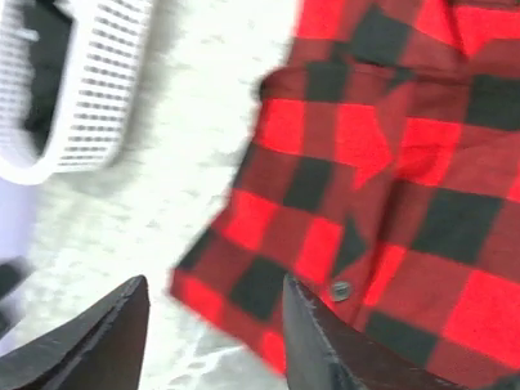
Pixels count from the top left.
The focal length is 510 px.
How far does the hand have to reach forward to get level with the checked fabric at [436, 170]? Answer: Around 13.3 cm
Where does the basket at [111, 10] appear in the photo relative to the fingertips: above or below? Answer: Above
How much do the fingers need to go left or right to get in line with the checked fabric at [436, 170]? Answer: Right by 12.4 cm
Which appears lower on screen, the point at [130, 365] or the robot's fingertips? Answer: The point at [130, 365]
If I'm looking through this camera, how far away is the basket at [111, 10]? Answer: Around 48.2 cm
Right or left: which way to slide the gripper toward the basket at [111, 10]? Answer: Left
